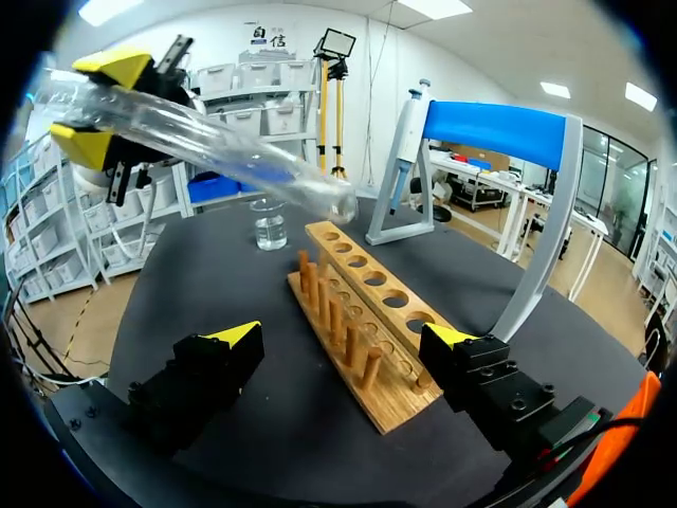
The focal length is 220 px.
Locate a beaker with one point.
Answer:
[270,224]

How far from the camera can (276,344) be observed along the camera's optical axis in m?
0.223

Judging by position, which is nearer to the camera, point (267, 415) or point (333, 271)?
point (267, 415)

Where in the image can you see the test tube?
(202, 131)

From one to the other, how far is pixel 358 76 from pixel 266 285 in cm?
263.6

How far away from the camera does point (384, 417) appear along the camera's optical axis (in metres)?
0.139

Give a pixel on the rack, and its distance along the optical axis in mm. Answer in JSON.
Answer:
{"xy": [365, 319], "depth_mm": 239}

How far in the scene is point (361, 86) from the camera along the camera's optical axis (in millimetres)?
2076

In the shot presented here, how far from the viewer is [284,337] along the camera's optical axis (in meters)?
0.233

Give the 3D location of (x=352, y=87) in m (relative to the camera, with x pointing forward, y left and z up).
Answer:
(2.045, -0.109, 1.796)

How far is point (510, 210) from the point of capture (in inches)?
54.06

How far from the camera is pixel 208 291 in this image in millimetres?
292

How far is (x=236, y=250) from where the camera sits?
40.1 centimetres

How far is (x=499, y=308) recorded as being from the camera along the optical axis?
25.5 cm

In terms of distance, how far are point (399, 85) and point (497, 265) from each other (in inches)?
113.05

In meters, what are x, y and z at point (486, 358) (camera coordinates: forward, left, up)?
(0.060, -0.051, -0.040)

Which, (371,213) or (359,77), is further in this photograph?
(359,77)

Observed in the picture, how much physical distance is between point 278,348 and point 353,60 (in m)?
2.783

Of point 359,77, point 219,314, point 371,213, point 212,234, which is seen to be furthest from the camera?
point 359,77

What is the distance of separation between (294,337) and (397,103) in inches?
116.84
